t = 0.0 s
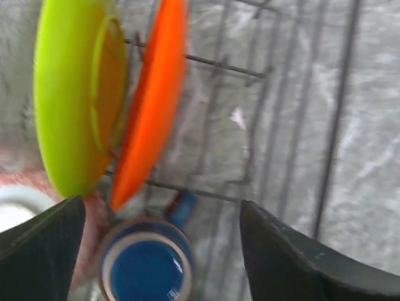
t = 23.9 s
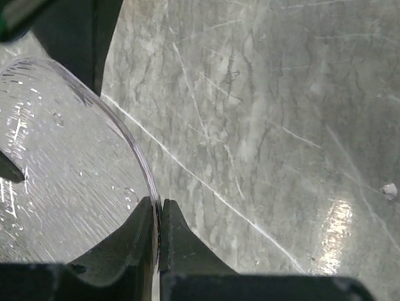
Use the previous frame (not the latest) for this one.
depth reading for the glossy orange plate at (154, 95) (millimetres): 164
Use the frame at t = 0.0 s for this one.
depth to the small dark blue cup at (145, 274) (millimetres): 198
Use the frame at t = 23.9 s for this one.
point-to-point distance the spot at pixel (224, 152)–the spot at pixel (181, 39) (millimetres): 109
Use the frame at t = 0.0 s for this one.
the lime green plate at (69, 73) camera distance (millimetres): 165
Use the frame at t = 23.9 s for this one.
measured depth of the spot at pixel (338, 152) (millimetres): 238
